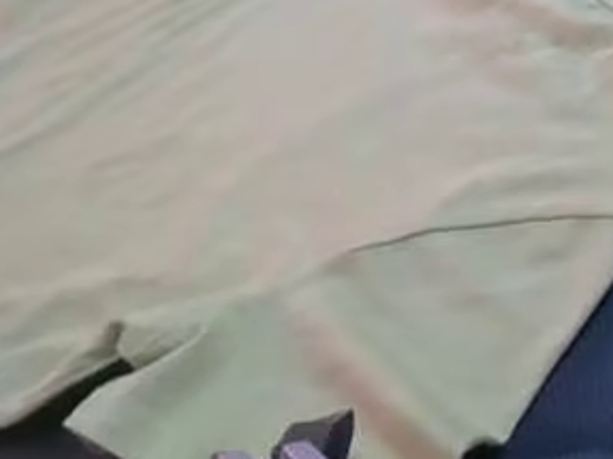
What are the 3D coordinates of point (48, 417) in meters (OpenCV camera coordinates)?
(-0.109, 0.082, 0.328)

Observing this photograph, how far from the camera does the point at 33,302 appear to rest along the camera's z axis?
0.387 metres

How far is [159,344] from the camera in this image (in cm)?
31.6

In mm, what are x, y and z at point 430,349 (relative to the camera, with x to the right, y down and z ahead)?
(46, 45, 259)

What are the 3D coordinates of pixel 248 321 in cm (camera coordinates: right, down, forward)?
(-2.3, 3.8, 30.2)

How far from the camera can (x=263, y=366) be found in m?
0.286

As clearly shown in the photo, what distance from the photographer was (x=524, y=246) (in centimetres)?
27.2

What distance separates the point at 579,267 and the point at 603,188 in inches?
1.60

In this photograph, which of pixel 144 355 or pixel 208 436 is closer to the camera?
pixel 208 436

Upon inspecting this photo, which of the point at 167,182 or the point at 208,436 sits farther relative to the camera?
the point at 167,182

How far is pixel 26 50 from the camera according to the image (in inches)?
24.91

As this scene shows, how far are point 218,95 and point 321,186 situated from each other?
13.5 cm

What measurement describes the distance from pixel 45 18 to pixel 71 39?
7.3 cm

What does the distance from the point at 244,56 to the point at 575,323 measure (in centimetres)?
30.9

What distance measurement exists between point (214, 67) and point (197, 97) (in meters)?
0.030

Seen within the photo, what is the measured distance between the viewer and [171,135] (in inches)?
17.58

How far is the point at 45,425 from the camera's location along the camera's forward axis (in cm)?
32.6

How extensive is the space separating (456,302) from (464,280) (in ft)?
0.035

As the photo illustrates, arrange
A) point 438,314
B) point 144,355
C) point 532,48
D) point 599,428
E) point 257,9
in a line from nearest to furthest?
1. point 599,428
2. point 438,314
3. point 144,355
4. point 532,48
5. point 257,9

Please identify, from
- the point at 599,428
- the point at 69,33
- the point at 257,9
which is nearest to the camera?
the point at 599,428

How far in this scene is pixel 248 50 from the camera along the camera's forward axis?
0.479 metres

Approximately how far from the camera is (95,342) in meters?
0.342

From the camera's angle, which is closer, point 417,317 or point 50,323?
point 417,317
